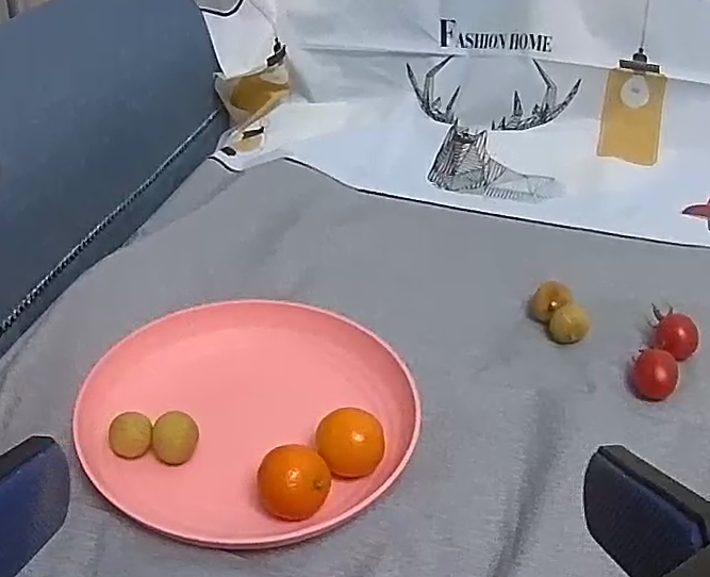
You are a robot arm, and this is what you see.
- Using depth, how far is the surface at <301, 232> from the surface at <637, 82>?
- Approximately 14.7 in.
- Depth estimate for the surface at <637, 82>, please.
- Approximately 29.3 in.
- Camera-to-surface at <344, 14> range?
- Approximately 31.4 in.
- How distant is the surface at <183, 58> from the surface at <585, 442>?
- Approximately 19.5 in.
- Tell me how far into the scene the surface at <585, 442> sits, measured from the camera.
- Approximately 18.1 in.
